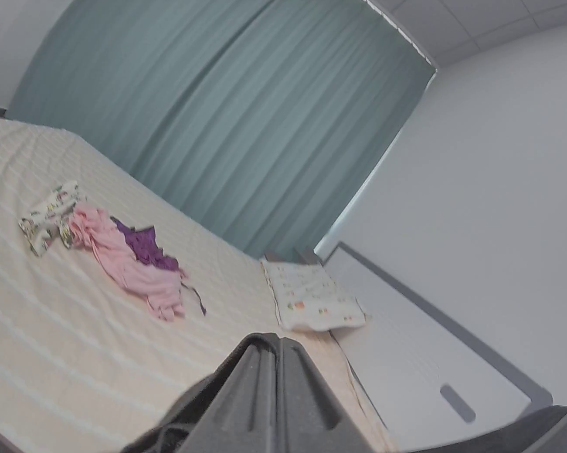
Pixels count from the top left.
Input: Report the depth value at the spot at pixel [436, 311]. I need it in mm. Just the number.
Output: 737
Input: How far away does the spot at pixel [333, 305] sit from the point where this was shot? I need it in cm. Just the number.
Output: 102.3
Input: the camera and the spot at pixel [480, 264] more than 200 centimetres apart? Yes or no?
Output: No.
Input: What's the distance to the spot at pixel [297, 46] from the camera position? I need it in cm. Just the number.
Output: 155.1
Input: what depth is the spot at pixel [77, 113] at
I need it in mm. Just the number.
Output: 1312
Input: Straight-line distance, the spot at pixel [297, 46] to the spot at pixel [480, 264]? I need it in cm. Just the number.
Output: 193.4
